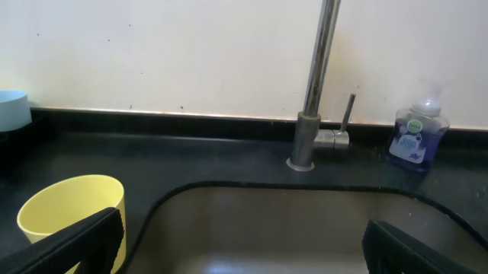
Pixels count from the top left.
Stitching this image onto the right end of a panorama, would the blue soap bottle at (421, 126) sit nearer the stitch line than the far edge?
no
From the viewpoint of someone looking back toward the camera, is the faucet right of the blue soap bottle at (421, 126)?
yes
